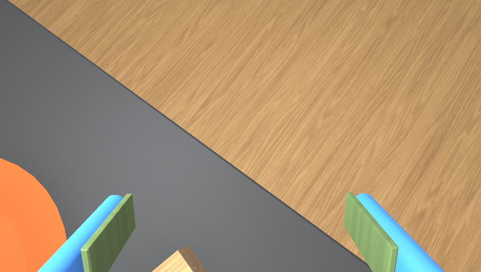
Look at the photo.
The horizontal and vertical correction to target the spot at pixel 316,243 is 7.1 cm to the right and 10.1 cm down.
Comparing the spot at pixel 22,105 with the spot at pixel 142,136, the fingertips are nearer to the spot at pixel 142,136.
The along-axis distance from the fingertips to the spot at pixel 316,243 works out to 12.3 cm.
